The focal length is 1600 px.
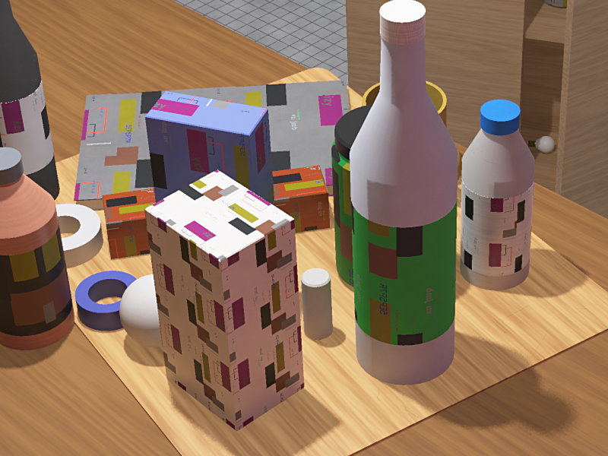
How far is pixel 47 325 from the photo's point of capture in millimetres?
1246

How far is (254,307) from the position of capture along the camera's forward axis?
3.681 feet

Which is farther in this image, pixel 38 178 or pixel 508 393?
pixel 38 178

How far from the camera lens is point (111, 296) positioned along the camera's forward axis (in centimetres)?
130.2

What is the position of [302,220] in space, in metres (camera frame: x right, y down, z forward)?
(-0.001, -0.007, 1.352)

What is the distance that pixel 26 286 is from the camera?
3.991 feet

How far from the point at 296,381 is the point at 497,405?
0.151 m

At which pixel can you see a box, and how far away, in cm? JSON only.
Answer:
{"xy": [227, 297], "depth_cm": 109.6}

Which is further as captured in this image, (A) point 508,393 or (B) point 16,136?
(B) point 16,136

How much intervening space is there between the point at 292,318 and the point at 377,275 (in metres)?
0.069

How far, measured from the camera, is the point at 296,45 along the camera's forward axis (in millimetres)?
3029

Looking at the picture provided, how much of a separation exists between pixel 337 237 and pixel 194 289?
19.3cm

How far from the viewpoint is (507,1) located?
94.41 inches

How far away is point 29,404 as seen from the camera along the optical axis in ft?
3.964

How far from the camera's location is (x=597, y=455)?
1140mm

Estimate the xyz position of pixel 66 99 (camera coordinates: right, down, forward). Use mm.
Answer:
(-230, -125, 1547)

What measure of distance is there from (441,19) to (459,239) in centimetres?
116.4

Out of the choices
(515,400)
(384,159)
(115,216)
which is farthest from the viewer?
(115,216)
